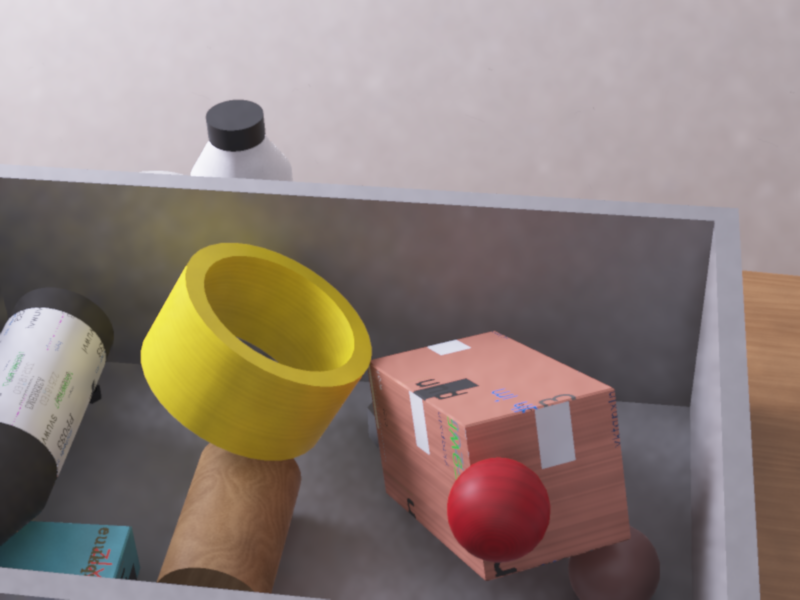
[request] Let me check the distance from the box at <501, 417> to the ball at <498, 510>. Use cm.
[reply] around 4.8 centimetres
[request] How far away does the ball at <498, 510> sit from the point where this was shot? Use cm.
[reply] around 54.3 centimetres
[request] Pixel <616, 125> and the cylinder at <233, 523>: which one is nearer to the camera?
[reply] the cylinder at <233, 523>
